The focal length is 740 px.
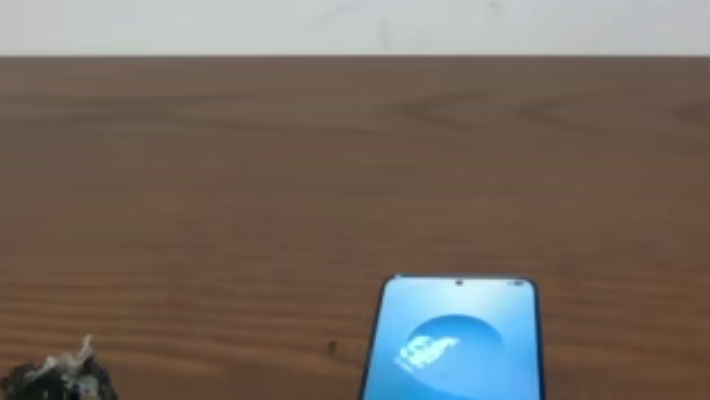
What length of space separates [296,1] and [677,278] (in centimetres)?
38.4

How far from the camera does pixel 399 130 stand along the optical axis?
512 mm

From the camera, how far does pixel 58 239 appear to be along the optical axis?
43.8cm

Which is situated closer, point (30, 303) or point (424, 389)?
point (424, 389)

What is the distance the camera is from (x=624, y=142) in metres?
0.478

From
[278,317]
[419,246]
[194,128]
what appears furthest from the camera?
[194,128]

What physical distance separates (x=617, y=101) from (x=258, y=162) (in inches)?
10.31

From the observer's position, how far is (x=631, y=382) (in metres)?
0.310

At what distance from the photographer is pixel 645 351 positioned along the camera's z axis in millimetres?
324

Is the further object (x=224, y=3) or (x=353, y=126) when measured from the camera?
(x=224, y=3)

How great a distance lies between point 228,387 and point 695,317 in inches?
8.55

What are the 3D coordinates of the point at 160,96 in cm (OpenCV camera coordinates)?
(-14.7, -8.0, 58.5)

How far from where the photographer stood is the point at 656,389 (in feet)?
1.004

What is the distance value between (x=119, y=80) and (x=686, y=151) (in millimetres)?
437

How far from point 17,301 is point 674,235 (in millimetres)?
346

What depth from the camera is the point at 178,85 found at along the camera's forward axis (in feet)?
1.966

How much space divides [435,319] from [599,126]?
0.232 meters

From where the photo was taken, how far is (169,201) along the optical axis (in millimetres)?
460

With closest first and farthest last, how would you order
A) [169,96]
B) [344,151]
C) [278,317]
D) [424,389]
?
[424,389] → [278,317] → [344,151] → [169,96]

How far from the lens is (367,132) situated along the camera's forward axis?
0.512 meters

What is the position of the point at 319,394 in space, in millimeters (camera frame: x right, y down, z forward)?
(-14, 83, 324)

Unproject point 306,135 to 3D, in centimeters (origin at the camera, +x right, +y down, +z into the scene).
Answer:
(-3.2, -4.5, 51.6)
